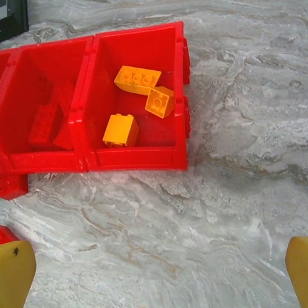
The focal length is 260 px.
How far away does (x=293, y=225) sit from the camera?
26.1cm

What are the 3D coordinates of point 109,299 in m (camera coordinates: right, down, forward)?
(-0.047, 0.156, 0.273)

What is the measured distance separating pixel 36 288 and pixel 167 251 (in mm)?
159

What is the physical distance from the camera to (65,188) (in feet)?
1.132

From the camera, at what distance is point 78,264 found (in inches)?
11.69

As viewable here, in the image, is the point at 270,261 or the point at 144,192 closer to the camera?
the point at 270,261

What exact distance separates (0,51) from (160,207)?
32.7cm

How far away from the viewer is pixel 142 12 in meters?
0.465

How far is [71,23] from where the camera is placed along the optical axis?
1.647ft

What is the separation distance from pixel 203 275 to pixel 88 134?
0.647ft

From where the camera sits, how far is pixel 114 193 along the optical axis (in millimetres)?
325

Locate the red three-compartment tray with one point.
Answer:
(133, 157)

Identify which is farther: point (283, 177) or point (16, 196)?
point (16, 196)

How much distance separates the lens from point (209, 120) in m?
0.338

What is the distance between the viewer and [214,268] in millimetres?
262

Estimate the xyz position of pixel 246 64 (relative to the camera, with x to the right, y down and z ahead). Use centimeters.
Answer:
(13.2, -12.8, 36.3)

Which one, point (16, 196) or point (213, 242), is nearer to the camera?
point (213, 242)

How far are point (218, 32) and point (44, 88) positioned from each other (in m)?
0.286
